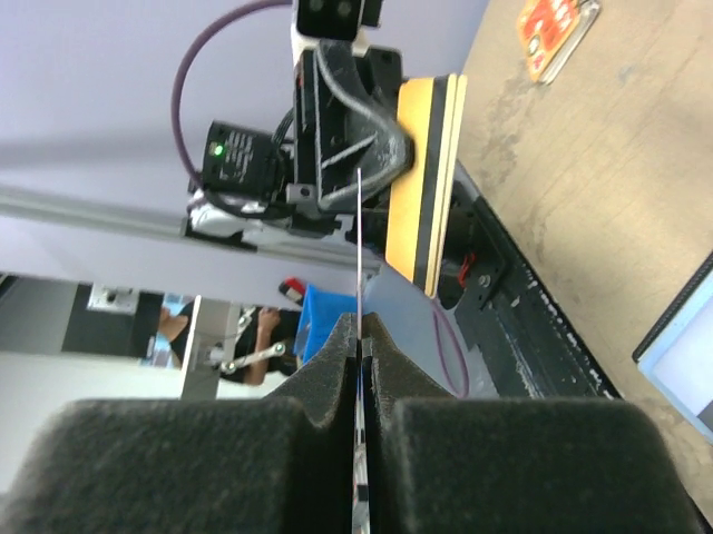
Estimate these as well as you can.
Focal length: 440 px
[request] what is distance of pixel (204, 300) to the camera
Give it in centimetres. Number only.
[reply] 128.7
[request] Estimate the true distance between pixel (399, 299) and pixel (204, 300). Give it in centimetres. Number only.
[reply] 74.8
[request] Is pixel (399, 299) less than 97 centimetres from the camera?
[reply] yes
